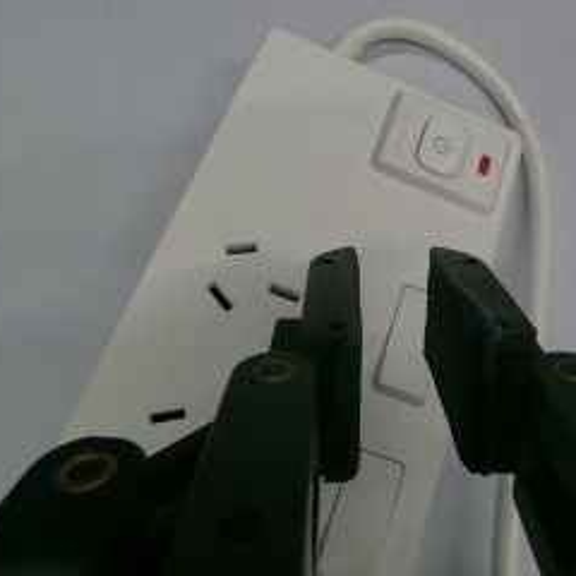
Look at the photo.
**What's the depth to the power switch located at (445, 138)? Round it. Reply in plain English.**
The power switch located at (445, 138) is at a depth of 15 cm.

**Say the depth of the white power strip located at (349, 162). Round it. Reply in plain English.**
The range from the camera to the white power strip located at (349, 162) is 15 cm.

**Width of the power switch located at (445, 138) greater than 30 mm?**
no

